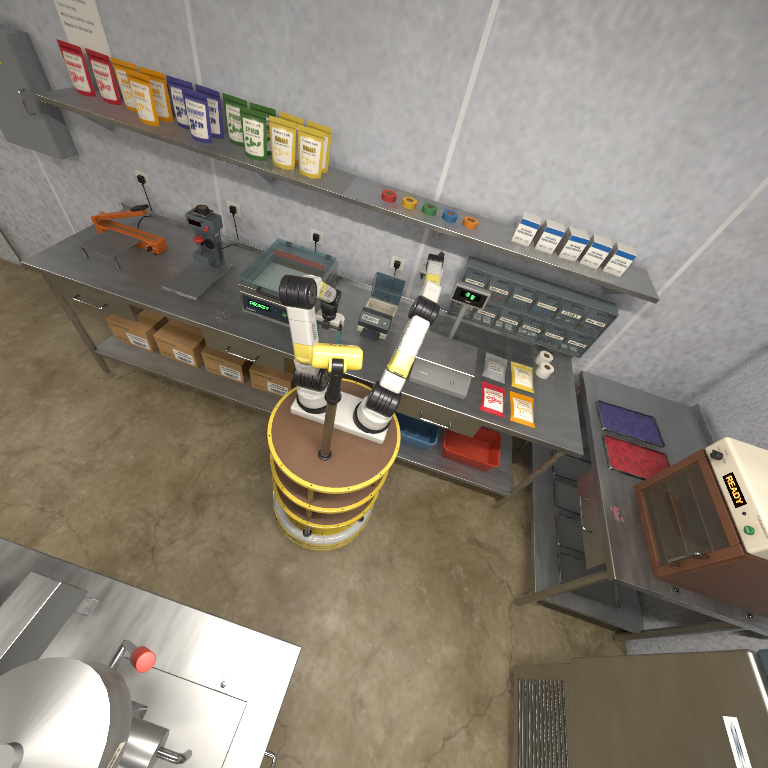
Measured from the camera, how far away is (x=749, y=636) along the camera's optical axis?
148.6 cm

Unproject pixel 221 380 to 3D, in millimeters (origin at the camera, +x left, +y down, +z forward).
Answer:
(1097, -24, 2364)

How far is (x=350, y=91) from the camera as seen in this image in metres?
1.517

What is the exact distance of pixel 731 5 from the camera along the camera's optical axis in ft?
3.618

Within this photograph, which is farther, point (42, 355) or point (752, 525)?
point (42, 355)

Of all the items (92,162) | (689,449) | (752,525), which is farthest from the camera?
(92,162)

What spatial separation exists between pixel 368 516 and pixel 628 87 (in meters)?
2.238

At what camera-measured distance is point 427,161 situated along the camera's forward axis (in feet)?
5.348

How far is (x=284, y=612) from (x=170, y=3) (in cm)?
282.8

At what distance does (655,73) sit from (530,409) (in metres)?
1.374

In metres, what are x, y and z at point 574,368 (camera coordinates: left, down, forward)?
(-1.222, -0.099, 2.246)

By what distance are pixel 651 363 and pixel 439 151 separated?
1.700 m

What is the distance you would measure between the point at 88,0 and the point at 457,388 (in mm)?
2380

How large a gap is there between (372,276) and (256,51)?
1.111 m

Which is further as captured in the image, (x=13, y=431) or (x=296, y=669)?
(x=13, y=431)

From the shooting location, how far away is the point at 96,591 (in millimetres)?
1030

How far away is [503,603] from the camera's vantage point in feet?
6.744

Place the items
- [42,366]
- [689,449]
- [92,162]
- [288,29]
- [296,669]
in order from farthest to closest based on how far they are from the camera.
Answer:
[42,366]
[92,162]
[689,449]
[296,669]
[288,29]

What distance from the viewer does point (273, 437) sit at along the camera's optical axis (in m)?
1.451

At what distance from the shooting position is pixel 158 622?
101.4cm

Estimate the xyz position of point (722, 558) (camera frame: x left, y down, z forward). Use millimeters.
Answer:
(-1117, 576, 1155)

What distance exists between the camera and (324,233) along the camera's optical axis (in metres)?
2.028
